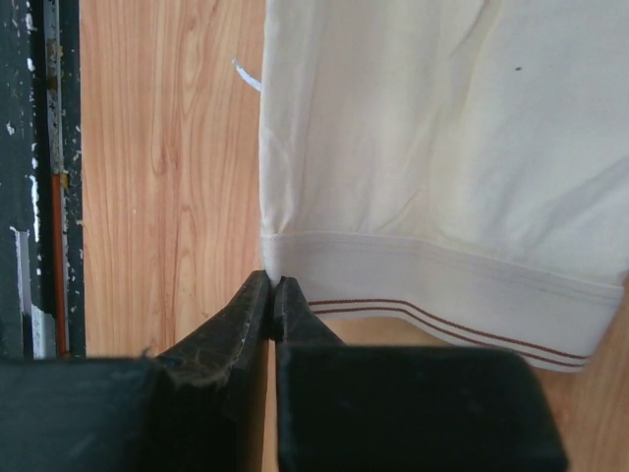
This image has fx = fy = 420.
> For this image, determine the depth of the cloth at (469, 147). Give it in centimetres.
17 cm.
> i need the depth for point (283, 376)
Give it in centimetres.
3 cm.
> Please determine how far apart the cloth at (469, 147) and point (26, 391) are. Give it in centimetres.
17 cm.
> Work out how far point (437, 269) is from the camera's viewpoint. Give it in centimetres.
19 cm.
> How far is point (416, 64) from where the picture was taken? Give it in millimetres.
175 mm.
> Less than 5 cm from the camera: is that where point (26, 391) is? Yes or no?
Yes.
